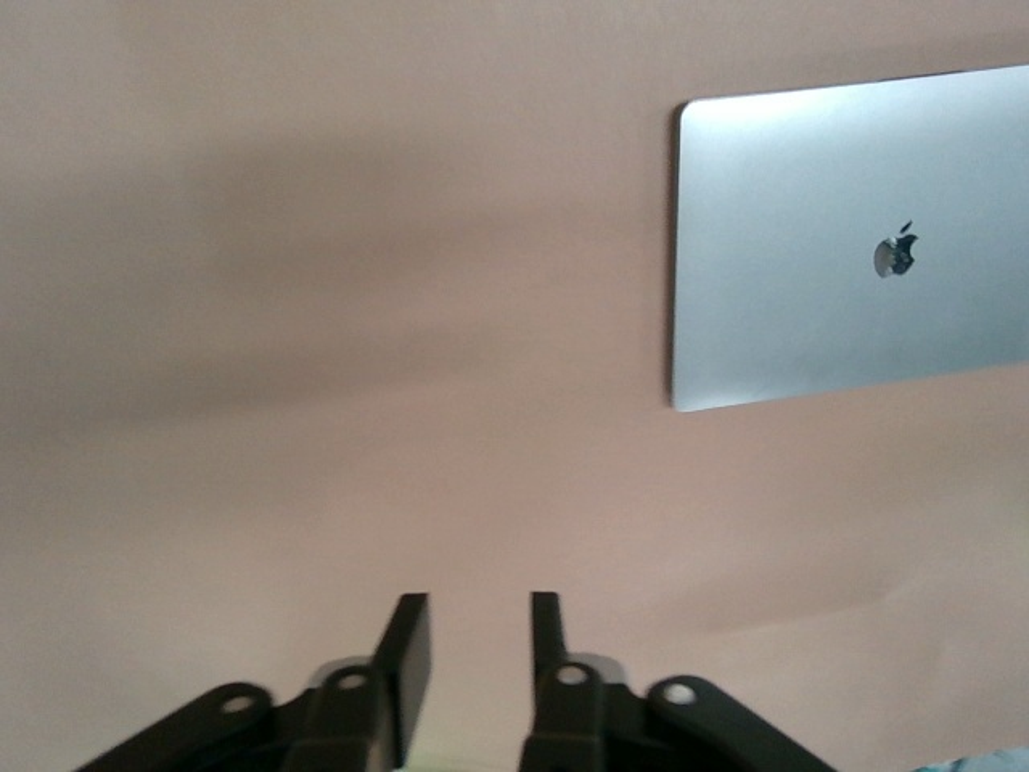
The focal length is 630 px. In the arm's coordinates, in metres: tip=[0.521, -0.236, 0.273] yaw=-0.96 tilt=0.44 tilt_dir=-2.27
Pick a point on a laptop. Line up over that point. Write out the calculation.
Laptop: pixel (852, 224)
Going straight down, the gripper lands at: (448, 285)
Error right in the image: about 0.271 m
Error up in the image: about 0.026 m
Image right, in the arm's axes = (cos(yaw), sin(yaw)) = (cos(-0.96), sin(-0.96)) = (0.574, -0.819)
Image up, in the arm's axes = (-sin(yaw), cos(yaw)) = (0.819, 0.574)
Move = error right * image right + error up * image up = 0.271 * (0.574, -0.819) + 0.026 * (0.819, 0.574) = (0.177, -0.207) m
Goal = tip + move = (0.521, -0.236) + (0.177, -0.207) = (0.698, -0.443) m
Length of the move = sqrt(0.177^2 + (-0.207)^2) = 0.272 m
Lined up before the move (within 0.02 m)? 0.272 >= 0.02, so no
